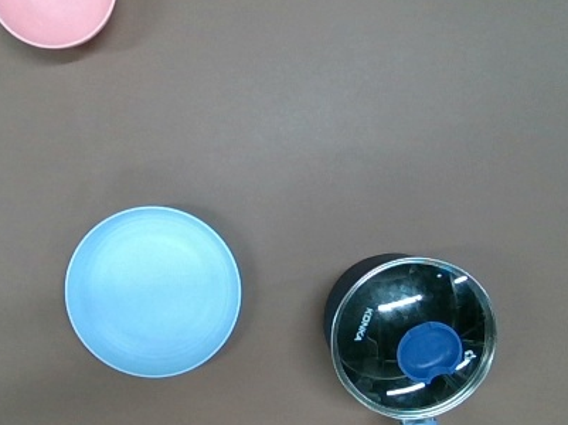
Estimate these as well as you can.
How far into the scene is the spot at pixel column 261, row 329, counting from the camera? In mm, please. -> 648 millimetres.
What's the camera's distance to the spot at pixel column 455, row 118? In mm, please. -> 655 millimetres.
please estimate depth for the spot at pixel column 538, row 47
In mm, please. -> 659 millimetres.
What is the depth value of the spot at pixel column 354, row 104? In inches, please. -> 25.3 inches.
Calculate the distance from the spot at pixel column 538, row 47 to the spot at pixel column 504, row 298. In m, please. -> 0.287 metres.
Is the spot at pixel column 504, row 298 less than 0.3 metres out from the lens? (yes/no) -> No.
